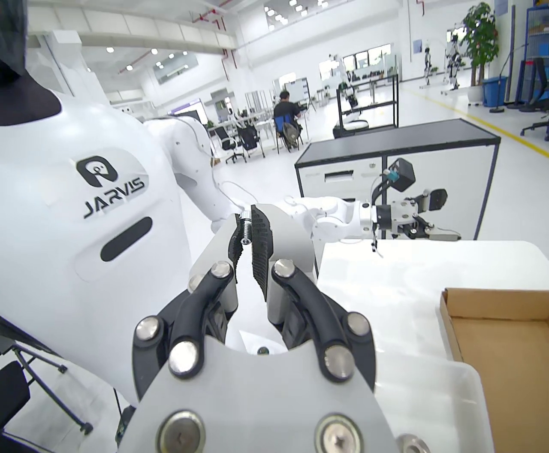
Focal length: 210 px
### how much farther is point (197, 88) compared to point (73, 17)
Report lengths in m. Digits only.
3.02

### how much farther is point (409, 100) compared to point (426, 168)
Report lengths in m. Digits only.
3.65

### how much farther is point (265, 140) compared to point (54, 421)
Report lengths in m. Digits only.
4.21

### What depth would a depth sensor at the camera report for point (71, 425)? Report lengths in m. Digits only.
1.05

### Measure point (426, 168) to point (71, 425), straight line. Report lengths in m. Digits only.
2.26

